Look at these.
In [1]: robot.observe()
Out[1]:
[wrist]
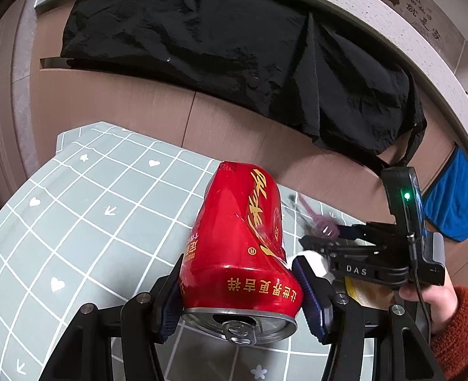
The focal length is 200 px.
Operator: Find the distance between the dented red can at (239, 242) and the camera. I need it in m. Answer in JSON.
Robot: {"answer_m": 0.08}
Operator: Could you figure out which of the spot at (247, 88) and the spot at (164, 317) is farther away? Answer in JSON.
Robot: {"answer": "spot at (247, 88)"}
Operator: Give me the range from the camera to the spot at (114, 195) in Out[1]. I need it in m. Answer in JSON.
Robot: {"answer_m": 0.20}
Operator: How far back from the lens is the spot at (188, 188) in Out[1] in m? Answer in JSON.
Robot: {"answer_m": 0.25}
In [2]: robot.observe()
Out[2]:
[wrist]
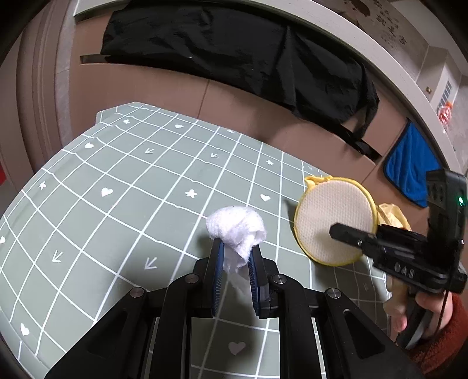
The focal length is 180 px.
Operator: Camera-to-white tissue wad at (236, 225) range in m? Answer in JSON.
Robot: {"answer_m": 0.11}
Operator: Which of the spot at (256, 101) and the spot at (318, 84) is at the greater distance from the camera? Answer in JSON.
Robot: {"answer": "spot at (256, 101)"}
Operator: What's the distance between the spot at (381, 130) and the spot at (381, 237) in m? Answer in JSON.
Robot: {"answer_m": 0.30}
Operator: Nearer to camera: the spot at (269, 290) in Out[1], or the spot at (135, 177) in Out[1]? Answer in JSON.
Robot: {"answer": "spot at (269, 290) in Out[1]"}
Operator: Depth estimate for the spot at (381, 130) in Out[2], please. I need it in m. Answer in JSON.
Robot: {"answer_m": 0.29}
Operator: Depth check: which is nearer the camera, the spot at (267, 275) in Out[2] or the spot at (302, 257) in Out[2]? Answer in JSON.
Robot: {"answer": "spot at (267, 275) in Out[2]"}
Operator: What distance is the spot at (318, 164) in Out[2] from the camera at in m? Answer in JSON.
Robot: {"answer_m": 0.38}
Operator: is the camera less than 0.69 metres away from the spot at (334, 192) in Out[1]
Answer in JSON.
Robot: {"answer": true}
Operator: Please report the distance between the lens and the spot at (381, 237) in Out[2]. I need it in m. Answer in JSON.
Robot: {"answer_m": 0.15}
